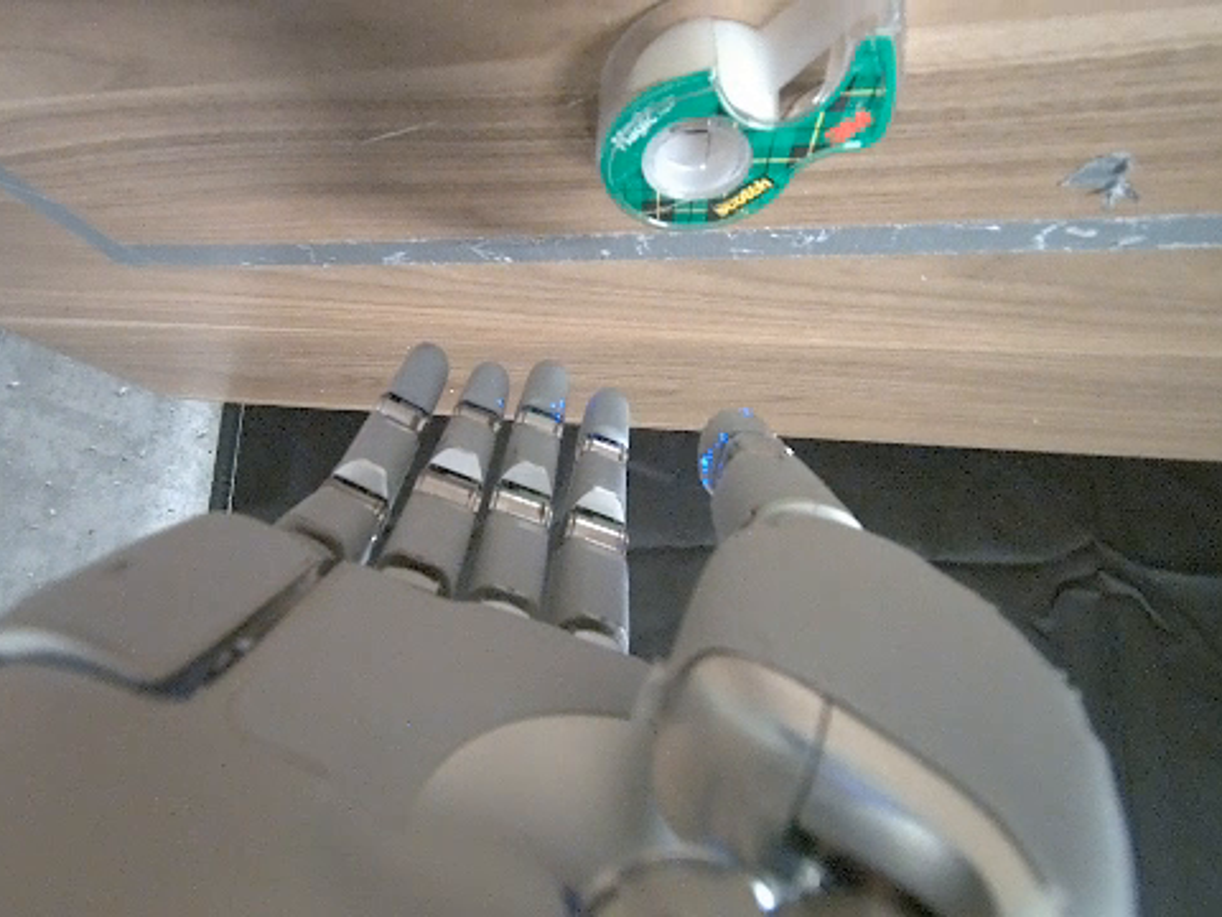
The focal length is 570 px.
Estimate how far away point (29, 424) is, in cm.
45.6
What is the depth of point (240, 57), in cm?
17.0
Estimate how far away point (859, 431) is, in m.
0.42
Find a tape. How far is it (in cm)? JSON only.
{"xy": [747, 85], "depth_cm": 13.9}
